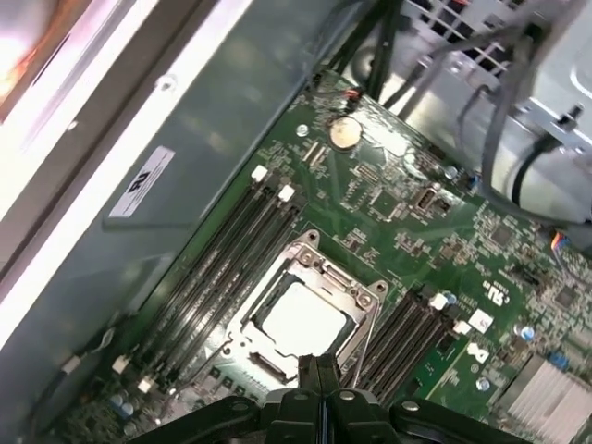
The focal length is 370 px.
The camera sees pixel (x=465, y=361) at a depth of 240 millimetres.
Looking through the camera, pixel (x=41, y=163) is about 90 millimetres away.
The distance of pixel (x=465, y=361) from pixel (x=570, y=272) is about 90 millimetres.
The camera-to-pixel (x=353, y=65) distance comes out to 255 millimetres.
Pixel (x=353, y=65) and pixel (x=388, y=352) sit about 196 millimetres from each other.
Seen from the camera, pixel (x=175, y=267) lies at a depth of 241 millimetres.
